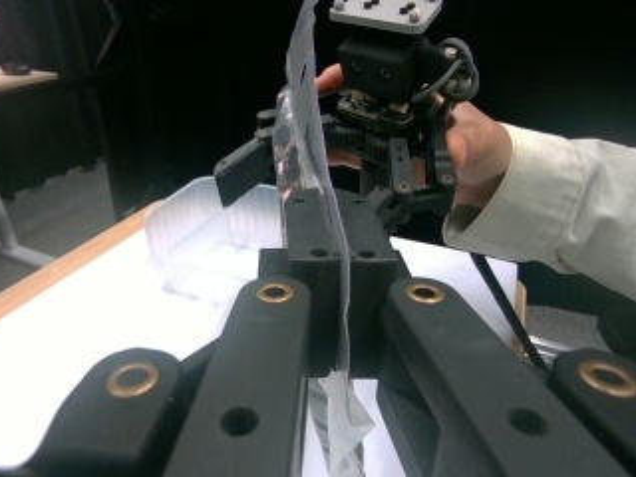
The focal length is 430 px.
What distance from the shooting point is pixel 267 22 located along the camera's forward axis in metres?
1.108

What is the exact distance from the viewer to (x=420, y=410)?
0.071m

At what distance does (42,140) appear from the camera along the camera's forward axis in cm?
223.7

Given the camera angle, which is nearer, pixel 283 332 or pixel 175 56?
pixel 283 332

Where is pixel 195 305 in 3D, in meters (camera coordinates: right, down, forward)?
(-0.139, 0.076, 0.483)

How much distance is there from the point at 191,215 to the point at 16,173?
2.166 metres

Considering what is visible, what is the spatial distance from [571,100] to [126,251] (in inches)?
32.69

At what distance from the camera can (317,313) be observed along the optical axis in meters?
0.087

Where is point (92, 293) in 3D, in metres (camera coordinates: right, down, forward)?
(-0.268, 0.065, 0.497)

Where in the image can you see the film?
[309,150]

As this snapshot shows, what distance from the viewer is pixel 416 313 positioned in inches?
2.84

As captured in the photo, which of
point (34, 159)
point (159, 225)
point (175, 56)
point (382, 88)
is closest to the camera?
point (382, 88)

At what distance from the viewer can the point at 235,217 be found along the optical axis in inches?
22.43

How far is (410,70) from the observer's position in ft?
0.757

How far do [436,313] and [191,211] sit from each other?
1.626 feet

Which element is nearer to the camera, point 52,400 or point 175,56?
point 52,400

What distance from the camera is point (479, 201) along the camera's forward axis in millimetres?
320

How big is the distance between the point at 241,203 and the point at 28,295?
0.930 feet
